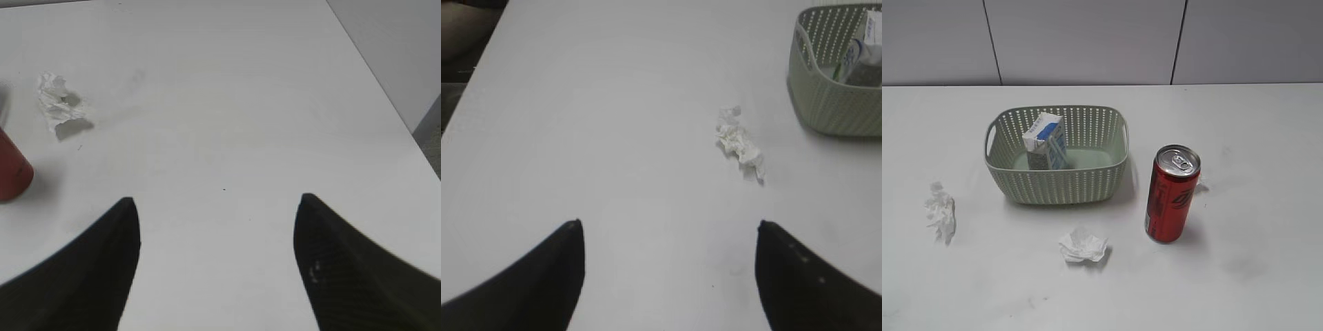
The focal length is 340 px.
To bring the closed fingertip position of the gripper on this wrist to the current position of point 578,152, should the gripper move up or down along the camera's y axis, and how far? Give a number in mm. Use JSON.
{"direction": "up", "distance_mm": 35}

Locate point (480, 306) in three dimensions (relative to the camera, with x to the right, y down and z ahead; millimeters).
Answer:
(-37, 31, 69)

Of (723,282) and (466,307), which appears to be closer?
(466,307)

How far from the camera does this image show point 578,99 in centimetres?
47.8

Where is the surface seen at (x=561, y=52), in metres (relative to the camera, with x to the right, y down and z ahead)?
(-0.162, -0.162, 0.540)

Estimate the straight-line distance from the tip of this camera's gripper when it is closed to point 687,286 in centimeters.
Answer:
22.6

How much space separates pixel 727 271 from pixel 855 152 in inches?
8.65

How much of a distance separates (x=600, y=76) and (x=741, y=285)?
34.5 centimetres

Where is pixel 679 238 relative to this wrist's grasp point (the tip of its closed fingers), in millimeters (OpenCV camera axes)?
(15, 55, 234)

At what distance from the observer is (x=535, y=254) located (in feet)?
0.305

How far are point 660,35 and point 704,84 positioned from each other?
13.5 centimetres

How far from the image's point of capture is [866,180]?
38.8 cm

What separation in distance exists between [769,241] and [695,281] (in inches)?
9.58

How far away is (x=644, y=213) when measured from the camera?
372 mm

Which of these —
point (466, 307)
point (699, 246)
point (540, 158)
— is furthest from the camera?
point (540, 158)

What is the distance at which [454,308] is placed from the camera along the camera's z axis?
68 millimetres

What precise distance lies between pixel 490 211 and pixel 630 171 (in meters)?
0.159

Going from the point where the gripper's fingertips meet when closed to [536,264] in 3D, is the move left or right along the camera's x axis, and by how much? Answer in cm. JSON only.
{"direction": "left", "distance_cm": 3.5}

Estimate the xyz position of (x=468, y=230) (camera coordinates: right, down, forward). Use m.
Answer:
(-0.209, 0.081, 0.366)

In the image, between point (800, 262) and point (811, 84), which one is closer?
point (800, 262)

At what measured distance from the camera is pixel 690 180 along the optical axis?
39.4 cm

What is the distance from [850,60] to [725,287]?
0.991ft

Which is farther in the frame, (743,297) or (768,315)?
(743,297)

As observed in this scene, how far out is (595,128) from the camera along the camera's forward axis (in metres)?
0.445

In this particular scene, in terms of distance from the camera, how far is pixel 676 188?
15.30 inches

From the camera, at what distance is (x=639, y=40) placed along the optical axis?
21.75 inches

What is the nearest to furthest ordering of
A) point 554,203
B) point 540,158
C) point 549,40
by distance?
point 554,203, point 540,158, point 549,40
